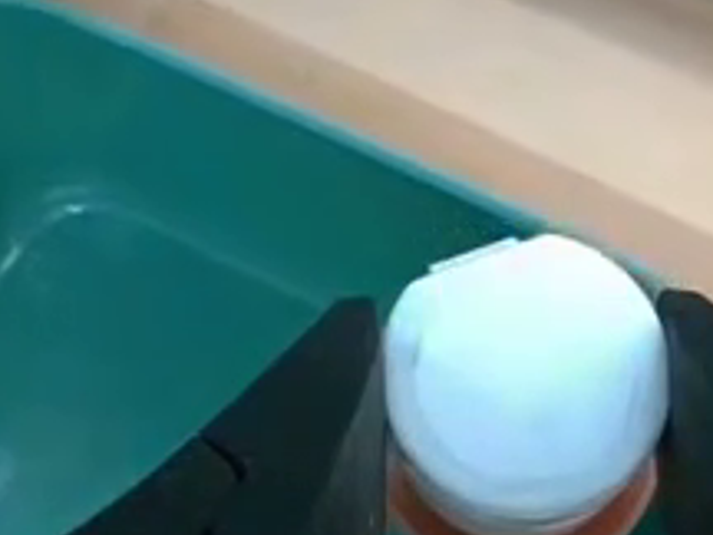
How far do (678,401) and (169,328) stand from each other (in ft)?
0.463

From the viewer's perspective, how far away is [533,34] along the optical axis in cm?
23.2

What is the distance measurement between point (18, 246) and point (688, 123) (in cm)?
14.2

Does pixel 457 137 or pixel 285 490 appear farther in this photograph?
pixel 457 137

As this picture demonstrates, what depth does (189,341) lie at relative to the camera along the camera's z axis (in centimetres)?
21.8

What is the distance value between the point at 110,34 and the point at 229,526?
12.6 cm

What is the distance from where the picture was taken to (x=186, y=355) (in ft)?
0.713

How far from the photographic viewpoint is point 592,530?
97 millimetres

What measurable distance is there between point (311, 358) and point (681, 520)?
0.036 metres

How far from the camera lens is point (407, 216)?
0.571ft

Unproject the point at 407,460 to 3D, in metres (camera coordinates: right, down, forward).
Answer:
(0.005, 0.017, 0.097)

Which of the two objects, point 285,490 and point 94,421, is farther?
point 94,421

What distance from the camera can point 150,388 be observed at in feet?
0.711

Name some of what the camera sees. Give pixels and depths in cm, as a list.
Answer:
- paint bottle (529, 391): 9.5 cm

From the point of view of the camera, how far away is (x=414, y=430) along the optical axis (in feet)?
0.316

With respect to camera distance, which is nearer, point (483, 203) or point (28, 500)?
point (483, 203)

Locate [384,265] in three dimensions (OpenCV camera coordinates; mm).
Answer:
(6, -1, 196)

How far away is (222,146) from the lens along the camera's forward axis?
0.188 m
